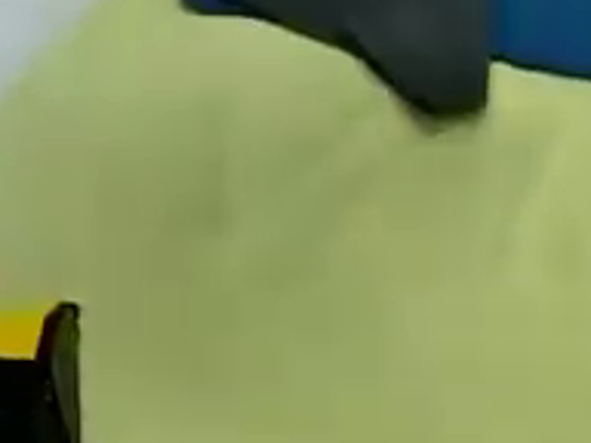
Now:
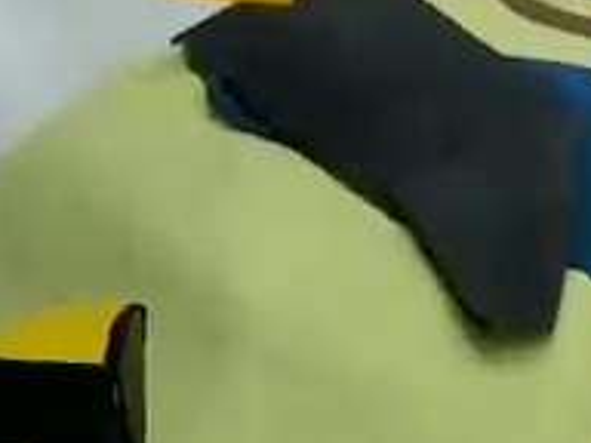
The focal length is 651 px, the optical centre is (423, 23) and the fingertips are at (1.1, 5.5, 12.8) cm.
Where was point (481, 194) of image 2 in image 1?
[413, 17]
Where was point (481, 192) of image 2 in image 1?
[413, 15]
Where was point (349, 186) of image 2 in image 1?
[303, 33]
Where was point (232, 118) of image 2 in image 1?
[202, 7]
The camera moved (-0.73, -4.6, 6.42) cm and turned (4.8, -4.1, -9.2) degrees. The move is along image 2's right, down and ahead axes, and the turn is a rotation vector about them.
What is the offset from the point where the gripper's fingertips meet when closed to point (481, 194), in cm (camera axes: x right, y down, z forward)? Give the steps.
Same point in image 1: (413, 17)
Lens distortion: small
With the camera's turn undone = (413, 17) rotated by (-4.8, 4.1, 9.2) degrees = (456, 74)
Disparity in y = 74 - 194 = -120 px
Pixels from centre = 74 - 23 = 51 px
Depth = (focal length * move down - pixels from centre * move ahead) / disparity = (651 * (-4.6) - 51 * 6.42) / (-120) = (-2994.6 - 327.42) / (-120) = -3322.02 / (-120) = 27.7 cm
Right of the camera: about 2.5 cm
Down from the camera: about 7.5 cm
Offset = (right, down, depth) - fingertips = (2.5, 7.5, 27.7) - (1.1, 5.5, 12.8) = (1.4, 2.0, 14.9) cm
Between the fingers? no
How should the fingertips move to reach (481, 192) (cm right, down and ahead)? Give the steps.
Same point in image 1: (413, 15)
Lens distortion: small
With the camera's turn undone = (413, 15) rotated by (-4.8, 4.1, 9.2) degrees = (457, 72)
Disparity in y = 72 - 192 = -120 px
Pixels from centre = 72 - 23 = 49 px
Depth = (focal length * move down - pixels from centre * move ahead) / disparity = (651 * (-4.6) - 49 * 6.42) / (-120) = (-2994.6 - 314.58) / (-120) = -3309.18 / (-120) = 27.6 cm
Right of the camera: about 2.5 cm
Down from the camera: about 7.3 cm
Offset = (right, down, depth) - fingertips = (2.5, 7.3, 27.6) - (1.1, 5.5, 12.8) = (1.4, 1.8, 14.8) cm
Between the fingers? no
